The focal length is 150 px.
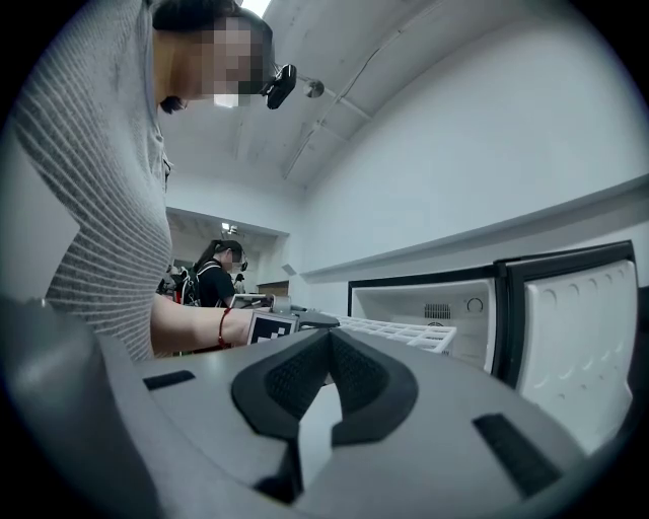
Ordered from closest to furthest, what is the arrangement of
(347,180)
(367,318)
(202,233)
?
(367,318)
(347,180)
(202,233)

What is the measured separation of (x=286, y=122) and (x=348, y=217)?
5.290ft

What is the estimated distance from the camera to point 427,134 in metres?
0.819

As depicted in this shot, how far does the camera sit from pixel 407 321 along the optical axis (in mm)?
509

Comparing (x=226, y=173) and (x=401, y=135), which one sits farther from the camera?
(x=226, y=173)

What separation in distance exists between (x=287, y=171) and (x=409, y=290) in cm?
263.6

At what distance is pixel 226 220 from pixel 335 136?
6.171 feet

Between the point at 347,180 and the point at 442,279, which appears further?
the point at 347,180

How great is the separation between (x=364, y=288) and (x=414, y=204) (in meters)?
0.779

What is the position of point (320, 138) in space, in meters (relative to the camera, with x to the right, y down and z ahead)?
(-0.093, -1.556, 1.726)

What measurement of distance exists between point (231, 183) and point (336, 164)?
5.284 ft

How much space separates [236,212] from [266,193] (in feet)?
1.896

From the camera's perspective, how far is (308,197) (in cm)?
246.8

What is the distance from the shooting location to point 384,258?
1.178 metres

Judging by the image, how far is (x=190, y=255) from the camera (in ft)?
14.482

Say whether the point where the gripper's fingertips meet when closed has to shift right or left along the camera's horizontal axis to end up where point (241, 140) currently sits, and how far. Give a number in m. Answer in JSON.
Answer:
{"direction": "left", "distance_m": 1.227}

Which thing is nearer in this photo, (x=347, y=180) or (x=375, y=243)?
(x=375, y=243)

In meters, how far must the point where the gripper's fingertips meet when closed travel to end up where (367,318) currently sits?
0.444

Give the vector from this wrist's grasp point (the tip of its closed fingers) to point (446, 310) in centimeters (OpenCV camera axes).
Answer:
(37.9, 11.6, 29.2)

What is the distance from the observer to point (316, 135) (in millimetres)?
1676

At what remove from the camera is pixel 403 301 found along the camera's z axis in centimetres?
54.3

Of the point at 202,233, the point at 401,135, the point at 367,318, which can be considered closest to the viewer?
the point at 367,318

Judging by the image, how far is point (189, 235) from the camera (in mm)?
4454

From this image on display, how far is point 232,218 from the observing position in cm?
199.5

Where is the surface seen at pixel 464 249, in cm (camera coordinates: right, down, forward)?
(76.1, -3.9, 69.0)

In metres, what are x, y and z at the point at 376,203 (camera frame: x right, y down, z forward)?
(0.399, -0.440, 1.193)

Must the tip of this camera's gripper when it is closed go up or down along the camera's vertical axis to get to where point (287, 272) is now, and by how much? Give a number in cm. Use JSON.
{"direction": "down", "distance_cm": 20.1}
